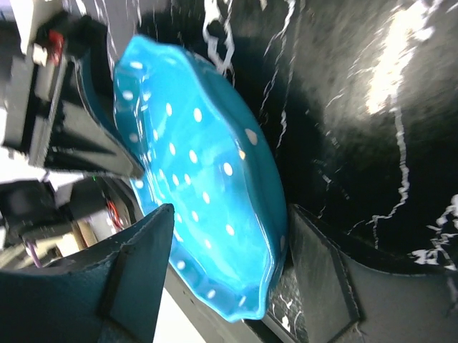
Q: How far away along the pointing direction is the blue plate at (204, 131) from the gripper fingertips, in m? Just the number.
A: 0.040
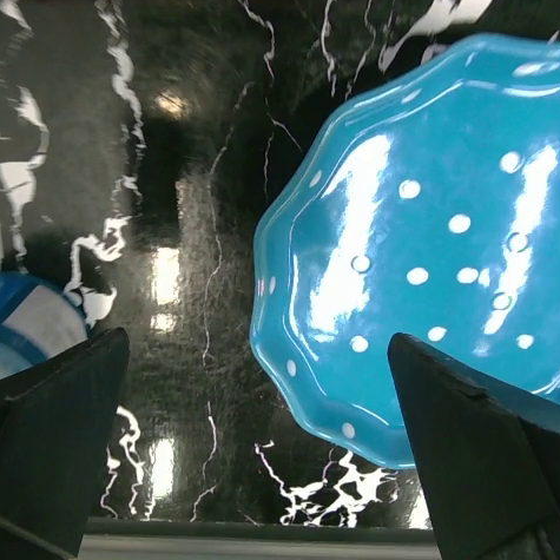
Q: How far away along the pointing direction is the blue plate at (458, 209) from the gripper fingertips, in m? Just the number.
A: 0.067
